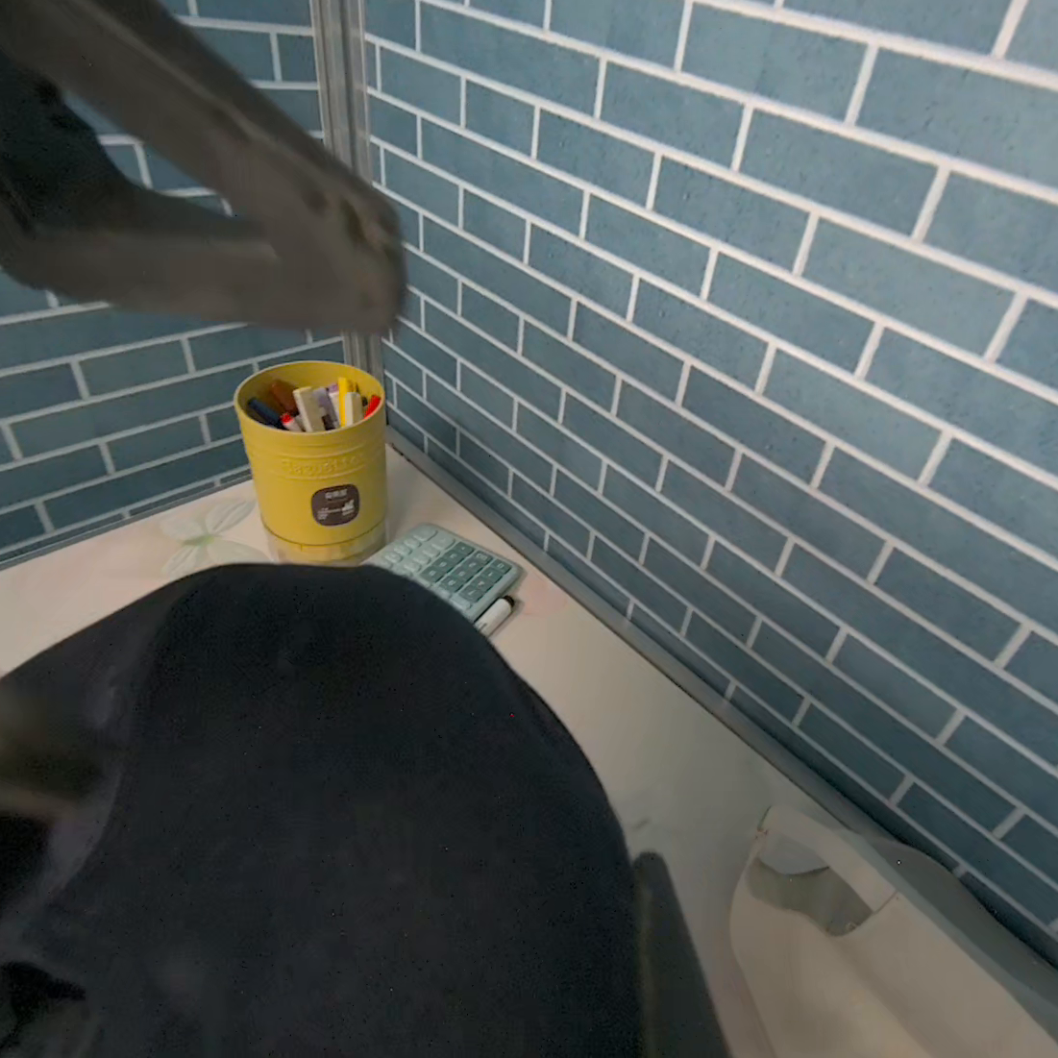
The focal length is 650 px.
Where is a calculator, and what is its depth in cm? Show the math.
Location: (430, 555)
Edges: (394, 540), (503, 597)
Apparent size = √((503 − 394)² + (597 − 540)²) = 123 px
Physical size ≈ 12.7 cm
Depth = focal length × physical size / apparent size = 650 × 12.7 / 123 = 67.1 cm
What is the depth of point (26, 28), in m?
0.065
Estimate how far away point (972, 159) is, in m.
0.341
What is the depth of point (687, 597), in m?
0.598
